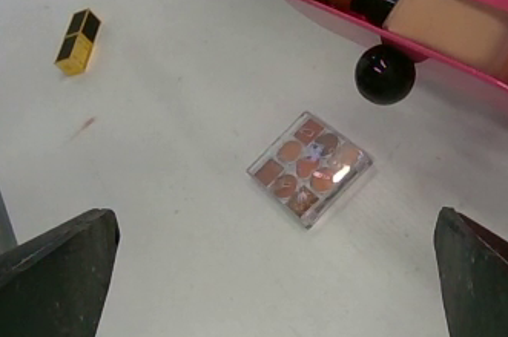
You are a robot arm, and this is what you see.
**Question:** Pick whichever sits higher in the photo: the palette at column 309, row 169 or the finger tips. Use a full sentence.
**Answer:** In the photo, the palette at column 309, row 169 appears higher than the finger tips.

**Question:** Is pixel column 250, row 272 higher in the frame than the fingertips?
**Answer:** No.

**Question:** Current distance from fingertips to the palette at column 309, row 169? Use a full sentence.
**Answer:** The palette at column 309, row 169 is located 0.280 m from the end effector's fingertips.

